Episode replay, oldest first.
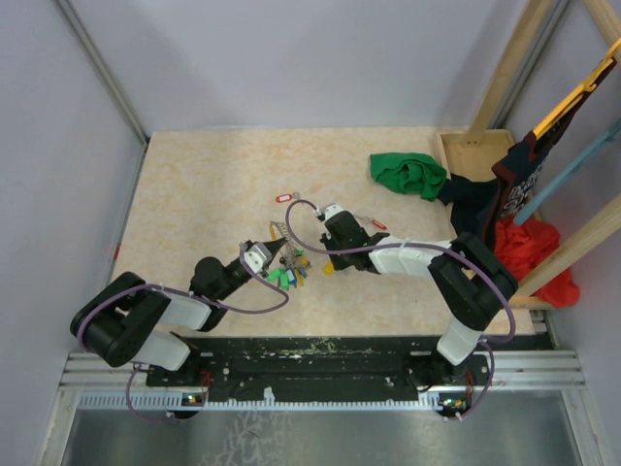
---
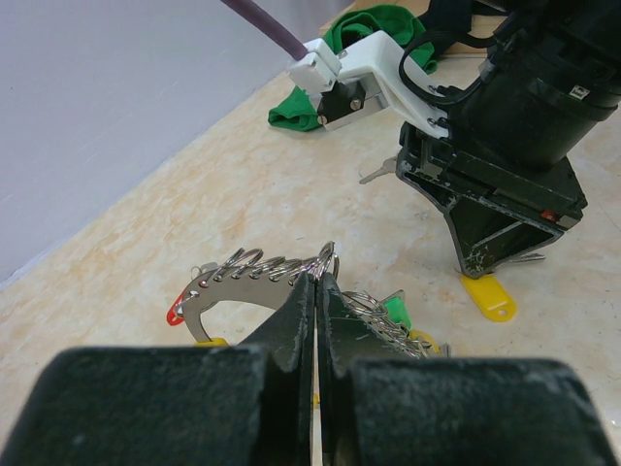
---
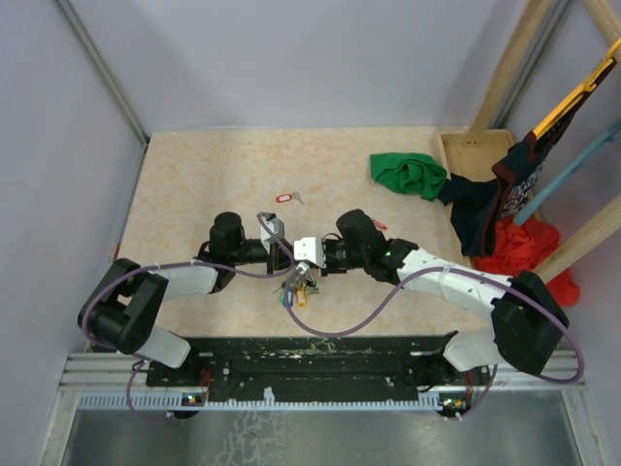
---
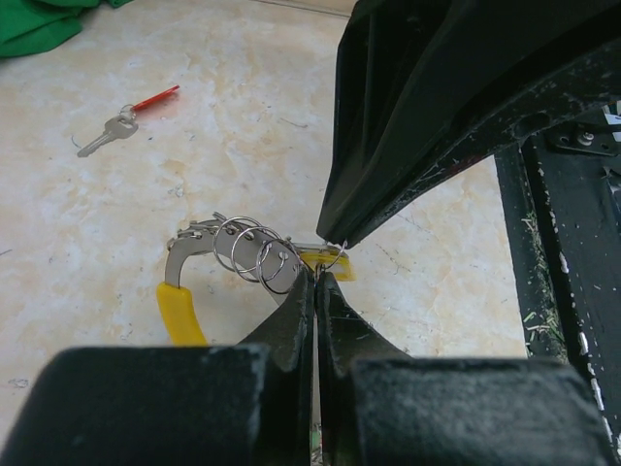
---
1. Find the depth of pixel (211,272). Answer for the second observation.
16.0 cm
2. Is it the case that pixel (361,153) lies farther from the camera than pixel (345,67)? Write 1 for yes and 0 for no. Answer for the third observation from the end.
1
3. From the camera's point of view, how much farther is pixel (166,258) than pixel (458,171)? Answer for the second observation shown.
22.6 cm
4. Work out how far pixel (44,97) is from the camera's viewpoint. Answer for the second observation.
47.4 cm
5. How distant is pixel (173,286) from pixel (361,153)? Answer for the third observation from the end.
25.3 cm
